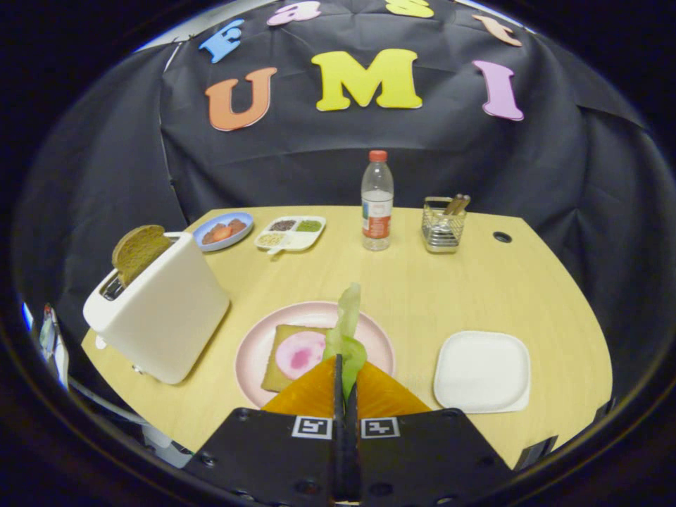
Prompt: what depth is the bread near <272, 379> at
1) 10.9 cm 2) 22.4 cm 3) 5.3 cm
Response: 2

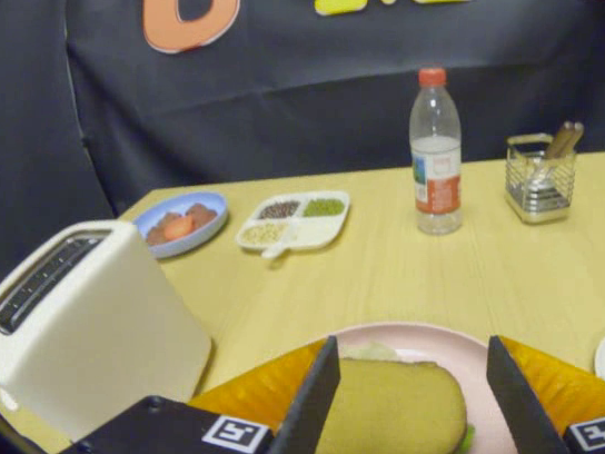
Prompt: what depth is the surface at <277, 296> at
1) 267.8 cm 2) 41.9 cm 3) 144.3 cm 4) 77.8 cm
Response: 2

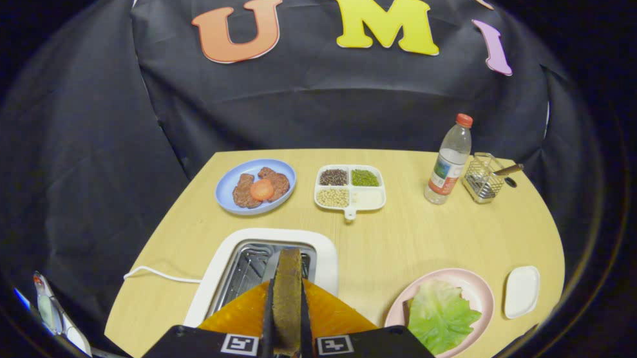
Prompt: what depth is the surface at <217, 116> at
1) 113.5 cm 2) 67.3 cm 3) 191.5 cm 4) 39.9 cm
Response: 2

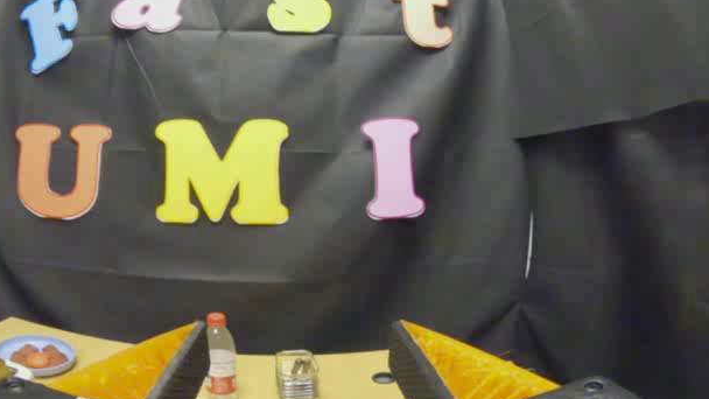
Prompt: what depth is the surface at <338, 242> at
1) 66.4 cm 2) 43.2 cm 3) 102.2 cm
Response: 3

